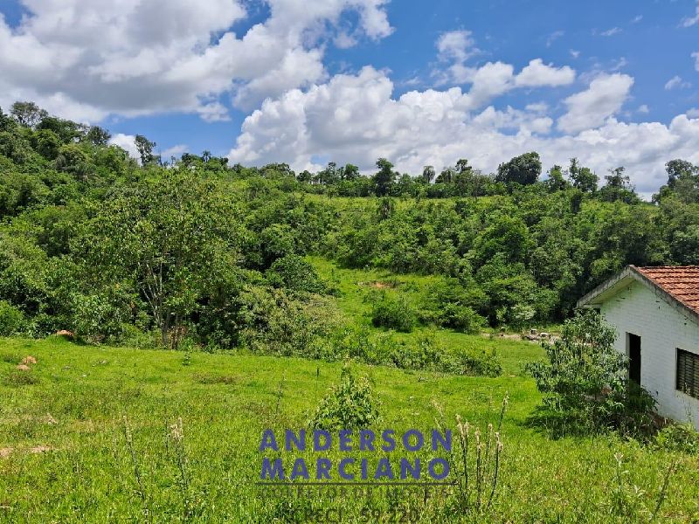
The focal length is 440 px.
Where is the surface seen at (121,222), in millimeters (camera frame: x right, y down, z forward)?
(-10564, -1838, 20234)

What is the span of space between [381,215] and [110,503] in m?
54.9

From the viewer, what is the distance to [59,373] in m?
13.0

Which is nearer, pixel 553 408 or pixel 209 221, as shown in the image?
pixel 553 408

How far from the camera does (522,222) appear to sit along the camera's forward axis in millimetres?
46938

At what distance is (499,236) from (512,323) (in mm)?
12183

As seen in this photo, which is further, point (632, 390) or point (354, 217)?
point (354, 217)

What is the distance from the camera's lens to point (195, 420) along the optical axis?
920cm

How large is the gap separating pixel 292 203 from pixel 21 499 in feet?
173

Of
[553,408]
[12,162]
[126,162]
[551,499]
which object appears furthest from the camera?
[126,162]

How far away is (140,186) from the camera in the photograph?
26.3 meters

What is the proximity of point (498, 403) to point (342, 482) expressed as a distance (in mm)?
9105

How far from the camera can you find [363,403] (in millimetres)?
7750

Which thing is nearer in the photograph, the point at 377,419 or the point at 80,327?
the point at 377,419

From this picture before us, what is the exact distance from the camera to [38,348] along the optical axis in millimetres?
15141

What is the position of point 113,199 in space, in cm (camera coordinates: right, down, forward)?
(-1181, -312, 2188)

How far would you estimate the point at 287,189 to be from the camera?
69.7 m

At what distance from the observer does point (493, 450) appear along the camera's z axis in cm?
704

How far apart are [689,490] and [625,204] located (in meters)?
65.9

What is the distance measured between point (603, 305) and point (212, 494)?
11.8m

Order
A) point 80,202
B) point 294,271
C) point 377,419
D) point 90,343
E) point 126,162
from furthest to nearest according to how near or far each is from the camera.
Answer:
point 126,162
point 80,202
point 294,271
point 90,343
point 377,419

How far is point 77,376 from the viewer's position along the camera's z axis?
12.8 metres

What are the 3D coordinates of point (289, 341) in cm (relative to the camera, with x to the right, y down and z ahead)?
(-313, 418, 2289)
